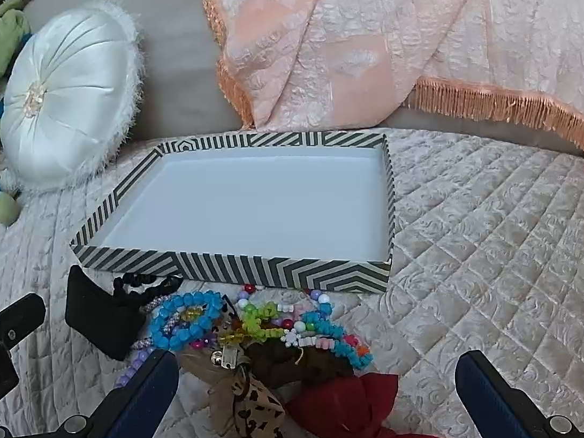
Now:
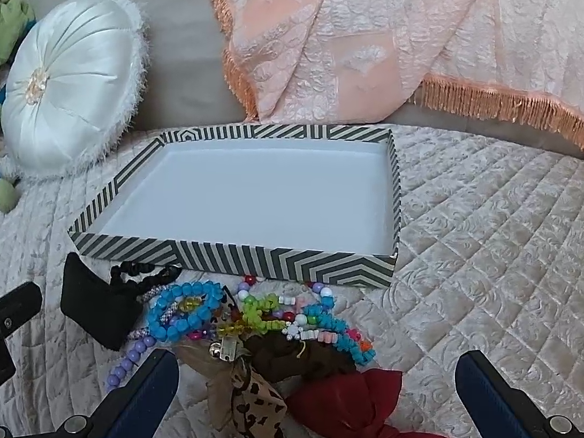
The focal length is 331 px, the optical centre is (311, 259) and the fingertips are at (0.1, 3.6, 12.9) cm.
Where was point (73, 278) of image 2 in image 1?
[76, 290]
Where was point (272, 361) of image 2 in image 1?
[271, 368]
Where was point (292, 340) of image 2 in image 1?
[290, 347]
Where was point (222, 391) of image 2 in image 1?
[224, 397]
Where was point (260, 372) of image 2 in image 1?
[261, 379]
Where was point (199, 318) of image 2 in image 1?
[201, 327]
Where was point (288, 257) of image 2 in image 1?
[285, 265]
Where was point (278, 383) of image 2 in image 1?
[278, 389]
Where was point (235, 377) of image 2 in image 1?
[236, 385]
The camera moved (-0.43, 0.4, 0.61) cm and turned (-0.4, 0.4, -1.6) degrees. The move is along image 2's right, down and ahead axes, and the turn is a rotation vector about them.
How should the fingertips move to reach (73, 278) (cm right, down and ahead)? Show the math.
Same point in image 1: (76, 290)
Lens distortion: too large to triangulate
Depth by eye ≈ 23.7 cm
Right of the camera ≈ -21.2 cm
Down from the camera ≈ 1.7 cm
Offset = (right, down, depth) - fingertips = (-21.2, 1.7, 23.7) - (0.1, 3.6, 12.9) = (-21.3, -1.9, 10.8) cm
Between the fingers? no
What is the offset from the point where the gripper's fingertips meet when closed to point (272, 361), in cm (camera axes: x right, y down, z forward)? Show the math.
Same point in image 1: (271, 368)
Lens distortion: small
Without the rotation = (271, 368) rotated by (0.4, -0.4, 1.6) degrees = (266, 364)
Shift in x = 266 - 272 = -6 px, too small to triangulate
Depth by eye ≈ 18.7 cm
Right of the camera ≈ -2.3 cm
Down from the camera ≈ 6.0 cm
Offset = (right, down, depth) - fingertips = (-2.3, 6.0, 18.7) - (0.1, 3.6, 12.9) = (-2.4, 2.4, 5.8) cm
Between the fingers? no
